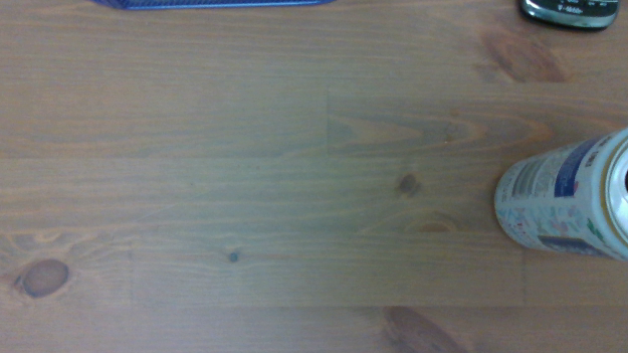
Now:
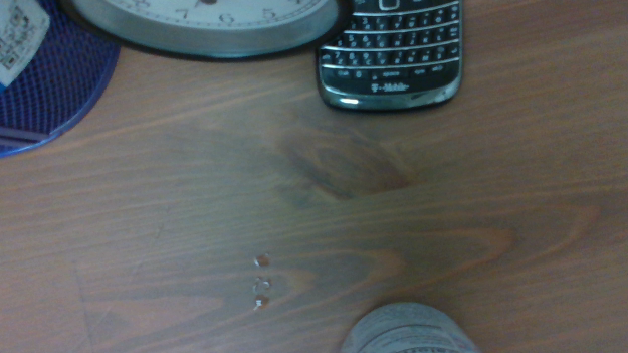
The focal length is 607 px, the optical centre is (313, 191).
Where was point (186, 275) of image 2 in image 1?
[400, 110]
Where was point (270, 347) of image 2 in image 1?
[448, 171]
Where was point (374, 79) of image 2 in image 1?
[561, 2]
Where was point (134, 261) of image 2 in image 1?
[367, 94]
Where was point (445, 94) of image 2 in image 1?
[605, 22]
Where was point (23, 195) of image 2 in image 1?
[303, 34]
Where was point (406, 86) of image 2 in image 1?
[580, 11]
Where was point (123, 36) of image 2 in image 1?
out of view
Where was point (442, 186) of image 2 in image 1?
[587, 87]
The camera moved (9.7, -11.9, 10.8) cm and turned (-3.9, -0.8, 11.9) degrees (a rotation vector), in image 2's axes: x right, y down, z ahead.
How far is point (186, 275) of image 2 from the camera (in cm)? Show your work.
Match in image 1: (400, 110)
Lens distortion: small
Without the rotation = (400, 110) rotated by (3.9, 0.8, -11.9) degrees = (387, 50)
Parallax in y = 50 - 275 = -225 px
Pixels from centre = 50 - 191 = -141 px
Depth = (focal length * move down - pixels from centre * move ahead) / parallax = (607 * (-11.9) - (-141) * 10.8) / (-225) = (-7223.3 - (-1522.8)) / (-225) = -5700.5 / (-225) = 25.3 cm
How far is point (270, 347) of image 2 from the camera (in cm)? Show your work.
Match in image 1: (448, 171)
Lens distortion: small
Without the rotation = (448, 171) rotated by (3.9, 0.8, -11.9) degrees = (446, 101)
Parallax in y = 101 - 347 = -246 px
Pixels from centre = 101 - 191 = -90 px
Depth = (focal length * move down - pixels from centre * move ahead) / parallax = (607 * (-11.9) - (-90) * 10.8) / (-246) = (-7223.3 - (-972)) / (-246) = -6251.3 / (-246) = 25.4 cm
